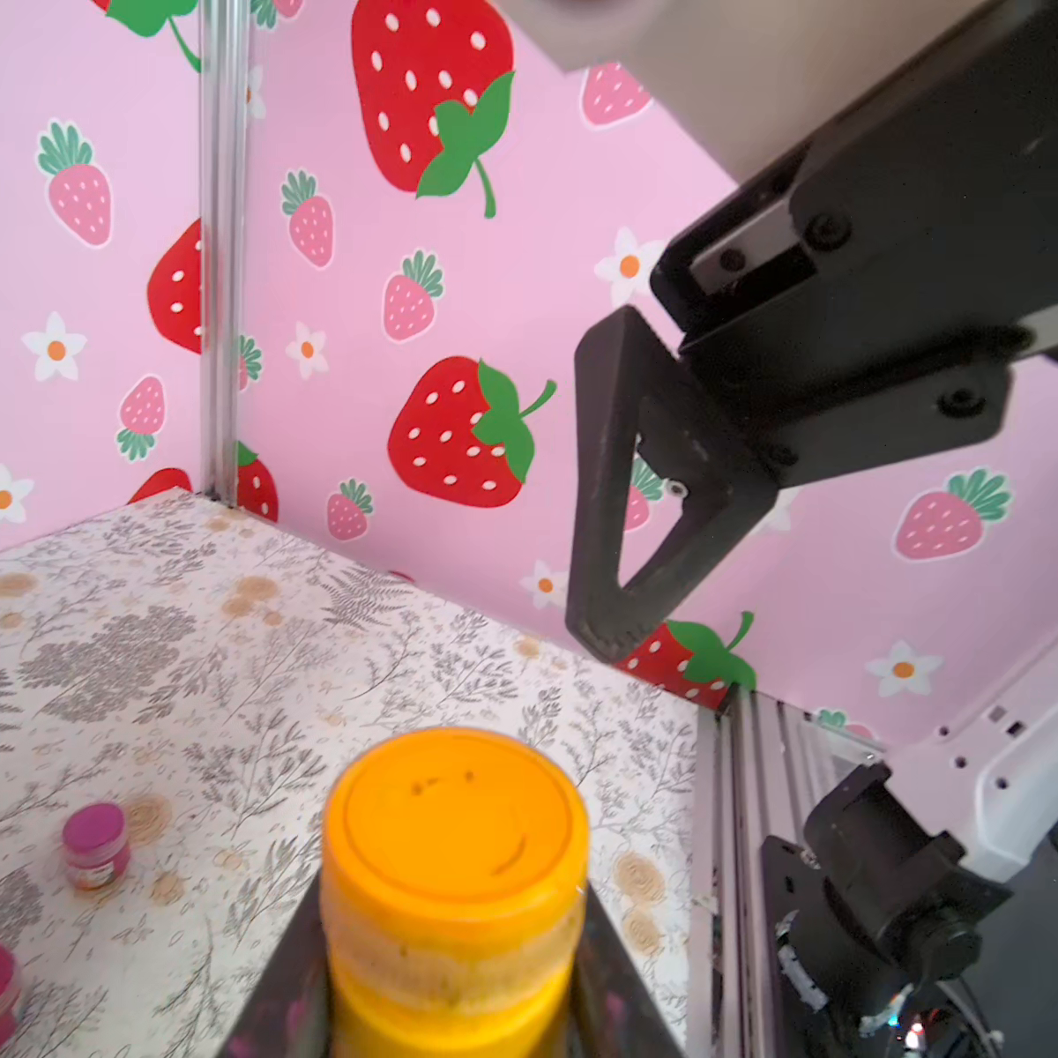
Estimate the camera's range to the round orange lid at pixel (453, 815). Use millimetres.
The depth is 70 millimetres.
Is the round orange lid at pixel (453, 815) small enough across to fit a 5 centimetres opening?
Yep.
